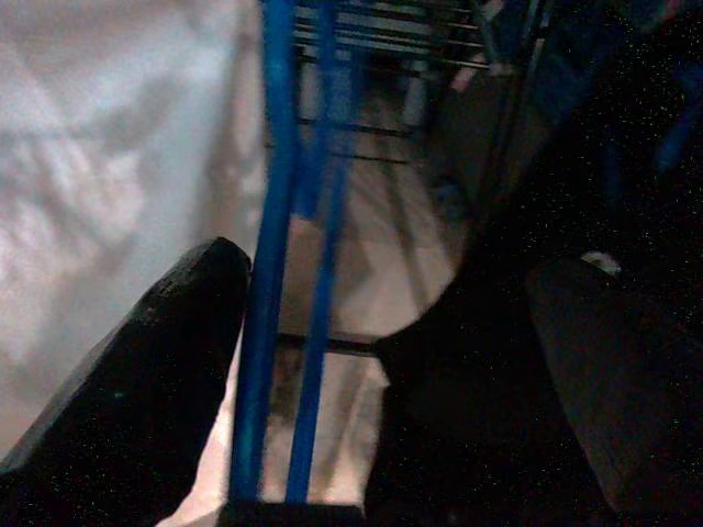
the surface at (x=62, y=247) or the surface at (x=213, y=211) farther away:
The surface at (x=213, y=211).
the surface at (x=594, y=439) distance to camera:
7.5 centimetres.
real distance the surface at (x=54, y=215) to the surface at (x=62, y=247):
1.8 centimetres.
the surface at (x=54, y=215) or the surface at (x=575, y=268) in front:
The surface at (x=575, y=268).
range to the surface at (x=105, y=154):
21.9 centimetres.
